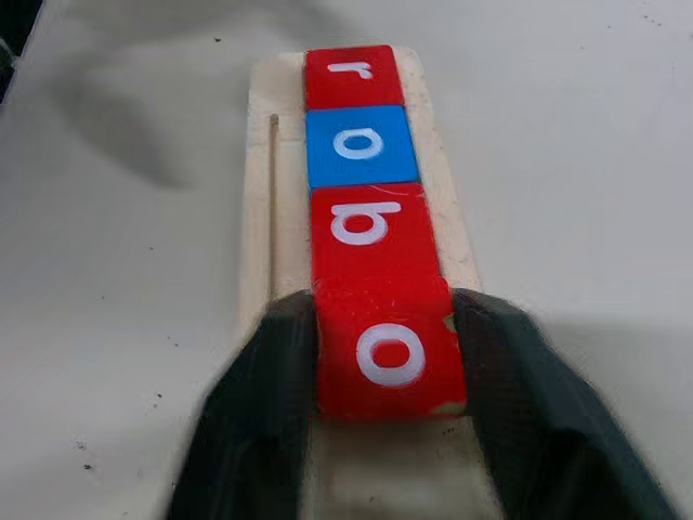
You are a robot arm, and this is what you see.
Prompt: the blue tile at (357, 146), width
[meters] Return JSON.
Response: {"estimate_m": 0.030}

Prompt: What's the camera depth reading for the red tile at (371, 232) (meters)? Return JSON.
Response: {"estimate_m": 0.108}

